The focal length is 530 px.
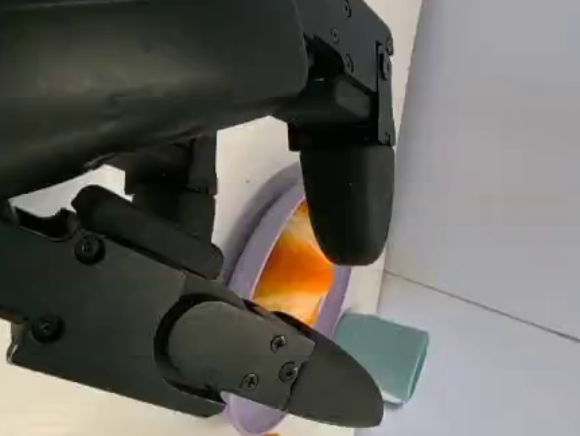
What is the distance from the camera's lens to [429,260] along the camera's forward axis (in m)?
0.678

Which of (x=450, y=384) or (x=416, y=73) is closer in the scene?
(x=416, y=73)

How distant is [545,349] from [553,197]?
197mm

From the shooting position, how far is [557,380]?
0.630m

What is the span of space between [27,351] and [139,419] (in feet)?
0.746

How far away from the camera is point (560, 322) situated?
1.974ft

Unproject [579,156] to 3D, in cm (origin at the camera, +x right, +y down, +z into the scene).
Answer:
(29.6, -6.3, 52.8)

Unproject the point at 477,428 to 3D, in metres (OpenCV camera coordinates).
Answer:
(0.266, 0.301, 0.734)

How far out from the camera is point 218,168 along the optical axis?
0.947 feet

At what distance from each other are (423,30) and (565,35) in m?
0.146

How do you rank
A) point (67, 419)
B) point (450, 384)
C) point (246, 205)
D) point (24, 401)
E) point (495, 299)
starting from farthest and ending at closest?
1. point (450, 384)
2. point (495, 299)
3. point (246, 205)
4. point (67, 419)
5. point (24, 401)

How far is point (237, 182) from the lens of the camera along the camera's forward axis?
310mm

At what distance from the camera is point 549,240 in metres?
0.575

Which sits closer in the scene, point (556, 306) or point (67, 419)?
point (67, 419)

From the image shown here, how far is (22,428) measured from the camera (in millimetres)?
207

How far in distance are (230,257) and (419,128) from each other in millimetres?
372

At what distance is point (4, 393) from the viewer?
0.640 ft

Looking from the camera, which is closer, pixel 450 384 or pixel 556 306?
pixel 556 306

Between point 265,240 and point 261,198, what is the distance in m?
0.034

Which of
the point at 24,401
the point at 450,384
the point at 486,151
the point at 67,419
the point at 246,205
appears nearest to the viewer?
the point at 24,401

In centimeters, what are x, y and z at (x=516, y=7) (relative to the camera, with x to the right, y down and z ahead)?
(22.4, -21.0, 51.7)

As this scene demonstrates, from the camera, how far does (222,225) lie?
0.309 meters

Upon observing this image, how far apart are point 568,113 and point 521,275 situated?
7.68 inches
